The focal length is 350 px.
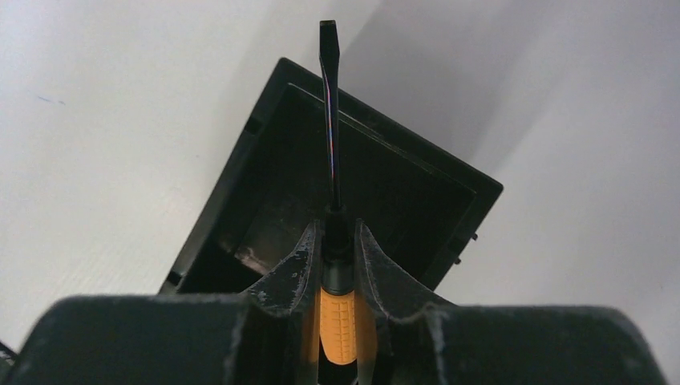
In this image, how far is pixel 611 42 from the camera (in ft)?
0.70

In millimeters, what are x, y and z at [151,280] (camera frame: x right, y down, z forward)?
(-148, 68, 265)

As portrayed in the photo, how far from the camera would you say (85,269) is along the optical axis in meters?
0.27

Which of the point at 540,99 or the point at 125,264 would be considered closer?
the point at 540,99

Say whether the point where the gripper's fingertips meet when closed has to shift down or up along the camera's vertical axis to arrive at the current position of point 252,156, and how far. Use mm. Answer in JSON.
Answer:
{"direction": "up", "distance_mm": 34}

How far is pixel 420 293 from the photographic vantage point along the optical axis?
0.08 m

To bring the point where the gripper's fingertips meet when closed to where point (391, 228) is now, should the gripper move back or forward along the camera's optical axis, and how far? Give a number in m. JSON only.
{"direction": "forward", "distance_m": 0.093}

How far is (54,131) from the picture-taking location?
9.91 inches

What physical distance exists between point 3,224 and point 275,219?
0.22 m

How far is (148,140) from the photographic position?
24.7 centimetres

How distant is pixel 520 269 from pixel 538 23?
0.530 feet

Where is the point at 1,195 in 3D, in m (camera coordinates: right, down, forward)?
(-0.263, 0.002, 0.264)

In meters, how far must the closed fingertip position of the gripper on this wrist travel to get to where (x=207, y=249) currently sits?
0.08

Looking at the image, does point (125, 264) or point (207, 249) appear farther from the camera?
point (125, 264)

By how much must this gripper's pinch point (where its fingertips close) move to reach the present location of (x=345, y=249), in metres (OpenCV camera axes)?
(0.002, 0.005, -0.014)

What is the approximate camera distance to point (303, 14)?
0.738ft

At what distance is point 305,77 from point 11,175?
260mm

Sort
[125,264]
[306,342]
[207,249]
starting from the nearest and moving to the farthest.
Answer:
[306,342], [207,249], [125,264]

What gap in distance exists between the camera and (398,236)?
0.24m

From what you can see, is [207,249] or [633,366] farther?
[207,249]

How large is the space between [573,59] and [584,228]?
4.37 inches

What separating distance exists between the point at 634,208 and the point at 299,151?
228 mm

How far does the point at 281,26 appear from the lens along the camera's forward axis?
0.746 feet

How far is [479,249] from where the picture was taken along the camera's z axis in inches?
9.46

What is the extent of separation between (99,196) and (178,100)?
0.320 feet

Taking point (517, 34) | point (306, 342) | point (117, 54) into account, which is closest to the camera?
point (306, 342)

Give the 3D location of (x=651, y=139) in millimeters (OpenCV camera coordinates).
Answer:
(199, -34, 220)
